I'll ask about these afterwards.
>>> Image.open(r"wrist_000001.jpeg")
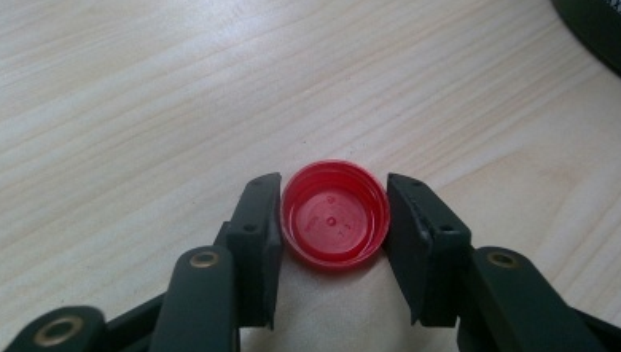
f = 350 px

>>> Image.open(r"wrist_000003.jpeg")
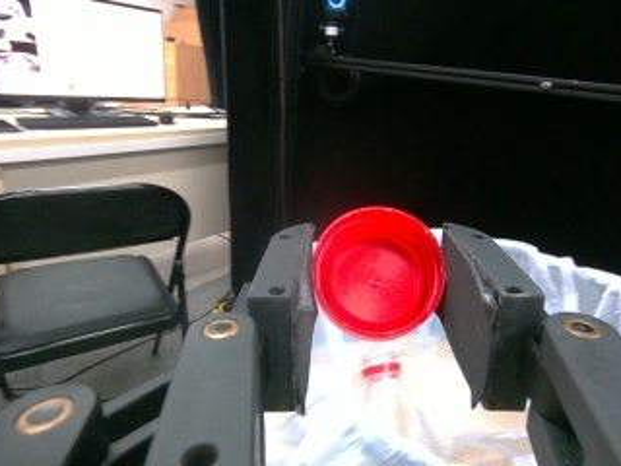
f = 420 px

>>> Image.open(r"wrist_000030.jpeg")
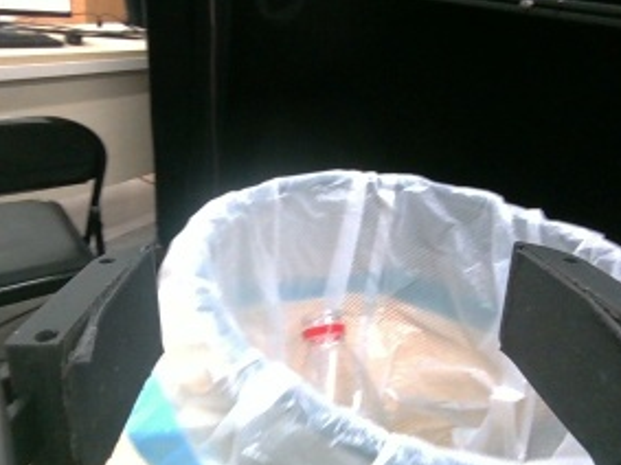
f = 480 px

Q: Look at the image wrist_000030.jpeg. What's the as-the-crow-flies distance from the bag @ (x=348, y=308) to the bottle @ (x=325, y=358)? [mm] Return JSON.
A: {"estimate_mm": 42}
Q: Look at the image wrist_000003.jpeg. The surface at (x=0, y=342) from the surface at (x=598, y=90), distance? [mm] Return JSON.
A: {"estimate_mm": 1524}
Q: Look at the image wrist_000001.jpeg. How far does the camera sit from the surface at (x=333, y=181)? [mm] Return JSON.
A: {"estimate_mm": 98}
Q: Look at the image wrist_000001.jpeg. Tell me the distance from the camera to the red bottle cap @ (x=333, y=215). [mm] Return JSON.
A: {"estimate_mm": 96}
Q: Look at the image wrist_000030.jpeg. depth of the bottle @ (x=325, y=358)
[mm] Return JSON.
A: {"estimate_mm": 341}
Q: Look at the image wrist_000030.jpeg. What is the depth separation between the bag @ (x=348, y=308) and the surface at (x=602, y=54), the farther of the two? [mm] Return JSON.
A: {"estimate_mm": 700}
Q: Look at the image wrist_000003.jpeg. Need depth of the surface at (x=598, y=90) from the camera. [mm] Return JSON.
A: {"estimate_mm": 1013}
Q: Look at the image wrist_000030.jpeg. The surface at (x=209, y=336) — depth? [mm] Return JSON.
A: {"estimate_mm": 162}
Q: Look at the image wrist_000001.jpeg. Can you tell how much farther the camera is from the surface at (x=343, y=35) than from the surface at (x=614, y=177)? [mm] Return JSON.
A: {"estimate_mm": 28}
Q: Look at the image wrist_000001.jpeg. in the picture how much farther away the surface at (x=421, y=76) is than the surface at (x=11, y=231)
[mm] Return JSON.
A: {"estimate_mm": 36}
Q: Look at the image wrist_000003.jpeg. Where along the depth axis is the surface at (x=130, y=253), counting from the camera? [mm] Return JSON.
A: {"estimate_mm": 1582}
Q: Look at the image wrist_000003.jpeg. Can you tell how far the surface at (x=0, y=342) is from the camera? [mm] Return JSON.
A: {"estimate_mm": 953}
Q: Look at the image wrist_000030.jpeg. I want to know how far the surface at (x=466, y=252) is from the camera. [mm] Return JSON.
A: {"estimate_mm": 332}
